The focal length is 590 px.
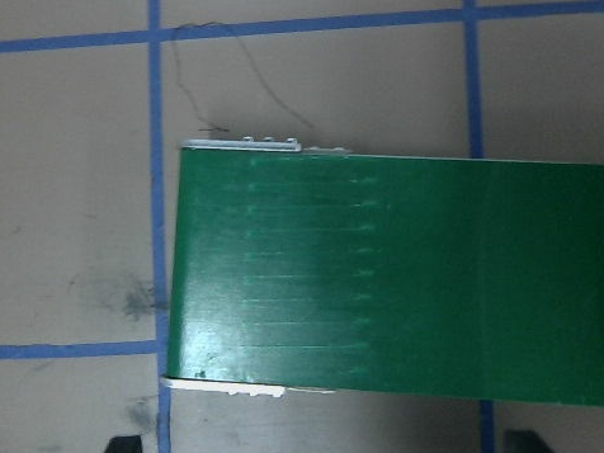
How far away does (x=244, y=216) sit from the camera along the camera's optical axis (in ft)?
1.255

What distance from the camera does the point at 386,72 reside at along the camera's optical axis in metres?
0.451

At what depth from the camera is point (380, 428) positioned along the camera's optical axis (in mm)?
440

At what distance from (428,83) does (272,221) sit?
0.170 metres

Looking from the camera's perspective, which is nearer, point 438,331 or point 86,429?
point 438,331

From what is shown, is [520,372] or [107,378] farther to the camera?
[107,378]

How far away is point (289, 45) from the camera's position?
455 mm

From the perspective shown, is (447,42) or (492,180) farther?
(447,42)

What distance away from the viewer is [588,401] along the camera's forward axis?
378 mm

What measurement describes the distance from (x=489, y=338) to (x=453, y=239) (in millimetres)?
67

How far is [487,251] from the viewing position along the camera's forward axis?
1.258 feet

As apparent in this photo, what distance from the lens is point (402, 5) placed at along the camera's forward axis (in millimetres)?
453

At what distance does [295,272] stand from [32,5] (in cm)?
30.7

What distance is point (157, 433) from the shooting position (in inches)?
17.54

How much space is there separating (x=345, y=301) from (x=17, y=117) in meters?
0.300

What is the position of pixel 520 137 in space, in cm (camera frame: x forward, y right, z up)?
(44.6, 16.3, 6.6)

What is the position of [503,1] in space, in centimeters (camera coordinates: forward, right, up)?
(45.1, 15.1, 16.9)

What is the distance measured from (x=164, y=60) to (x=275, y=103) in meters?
0.095

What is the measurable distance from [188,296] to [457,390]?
0.601 ft

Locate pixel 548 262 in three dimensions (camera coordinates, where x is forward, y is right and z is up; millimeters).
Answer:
(383, 158, -23)

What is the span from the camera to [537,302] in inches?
15.04
